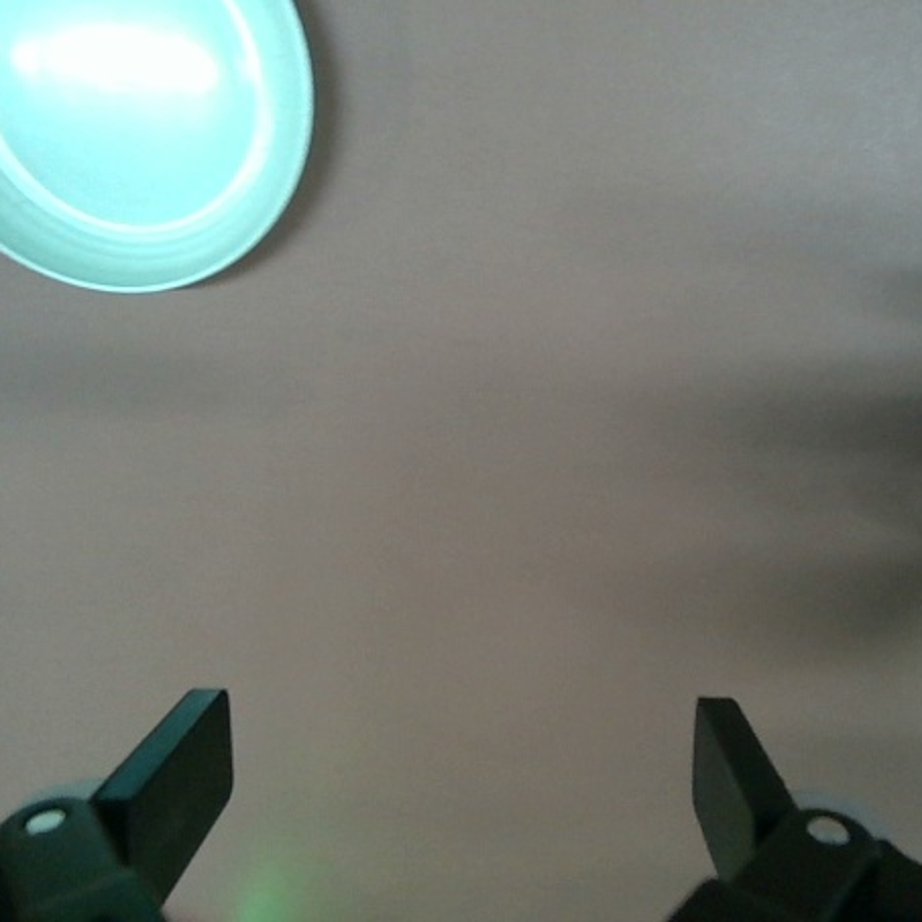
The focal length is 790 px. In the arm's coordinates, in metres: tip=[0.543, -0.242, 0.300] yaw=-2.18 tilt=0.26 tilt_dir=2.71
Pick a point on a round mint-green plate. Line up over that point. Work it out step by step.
Round mint-green plate: pixel (90, 108)
Where the gripper would land: (469, 373)
Gap right in the image ≈ -0.184 m
Gap up in the image ≈ 0.143 m
Image right, in the arm's axes = (cos(yaw), sin(yaw)) = (cos(-2.18), sin(-2.18)) = (-0.572, -0.820)
Image up, in the arm's axes = (-sin(yaw), cos(yaw)) = (0.820, -0.572)
Move = gap right · image right + gap up · image up = -0.184 · (-0.572, -0.820) + 0.143 · (0.820, -0.572) = (0.223, 0.069) m
Target = tip + move = (0.543, -0.242) + (0.223, 0.069) = (0.766, -0.173) m
Distance to move = √(0.223² + 0.069²) = 0.233 m
Already lined up (within 0.02 m)? 0.233 ≥ 0.02, so no
